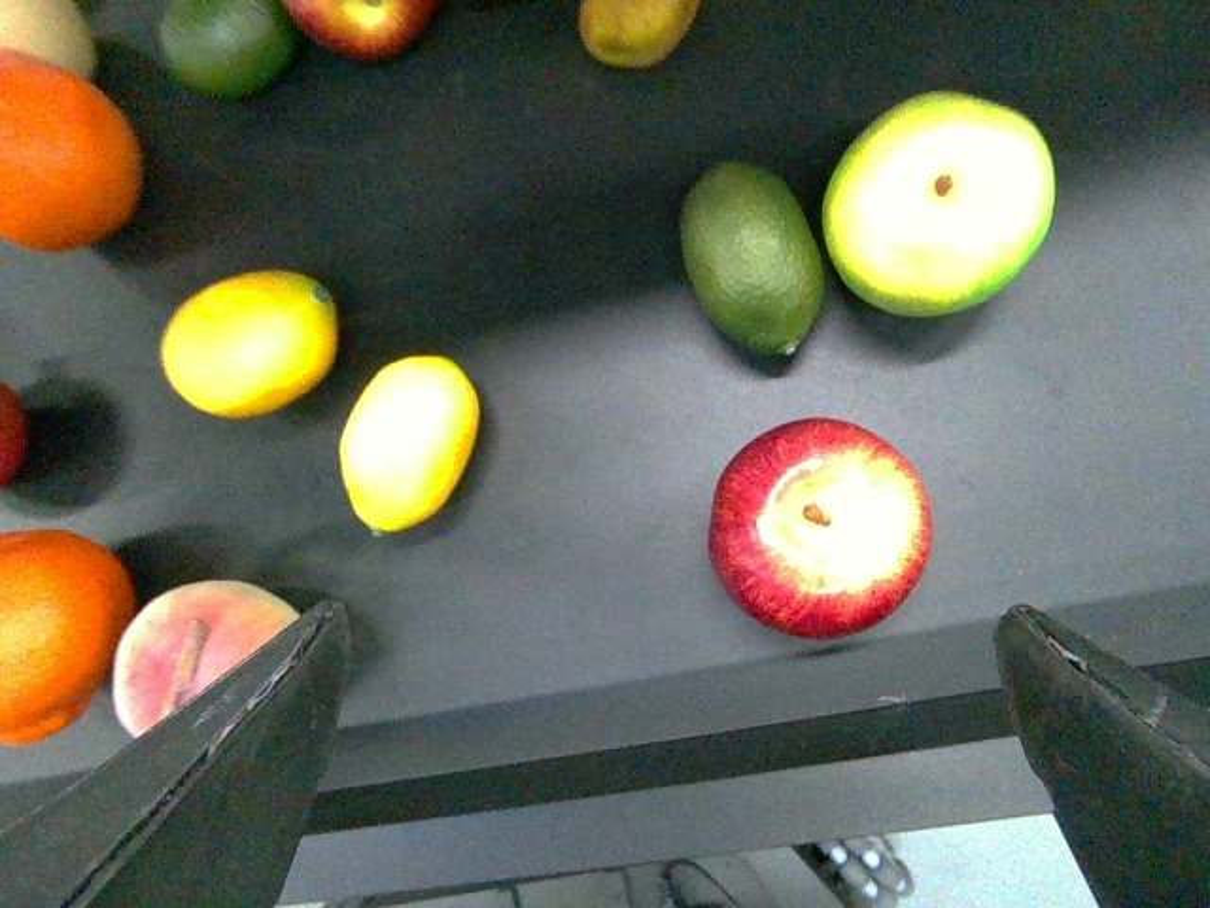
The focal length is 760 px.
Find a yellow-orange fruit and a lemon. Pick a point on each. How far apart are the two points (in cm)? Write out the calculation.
Yellow-orange fruit: at (248, 341), depth ~ 34.9 cm
Lemon: at (407, 439), depth ~ 32.7 cm
Gap in the image plane ~ 9.3 cm
Depth gap = 34.9 - 32.7 = 2.2 cm
Distance = sqrt(gap in the image plane**2 + depth gap**2) = sqrt(9.3**2 + 2.2**2) = 9.6 cm
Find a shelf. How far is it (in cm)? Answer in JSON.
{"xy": [568, 568], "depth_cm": 34.9}
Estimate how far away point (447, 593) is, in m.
0.360
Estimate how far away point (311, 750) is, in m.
0.088
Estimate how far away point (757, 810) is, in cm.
27.1
